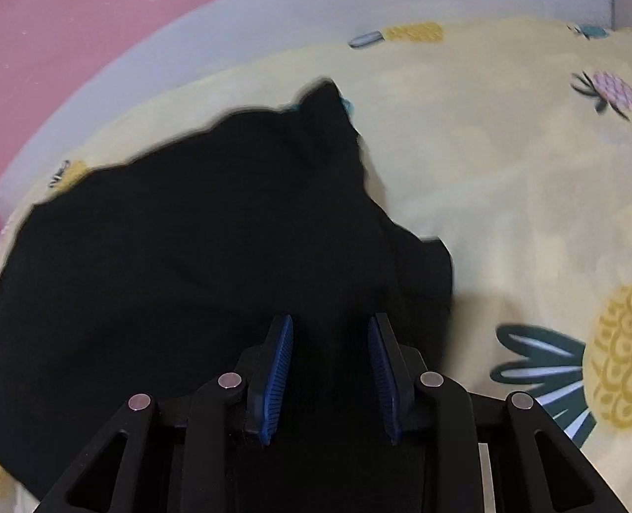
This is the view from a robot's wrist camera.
the point at [475, 92] vs the bed seen at [528, 211] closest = the bed seen at [528, 211]
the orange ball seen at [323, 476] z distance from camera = not in frame
camera depth of the point at [106, 302] = 178 mm
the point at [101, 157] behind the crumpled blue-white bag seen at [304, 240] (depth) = not visible
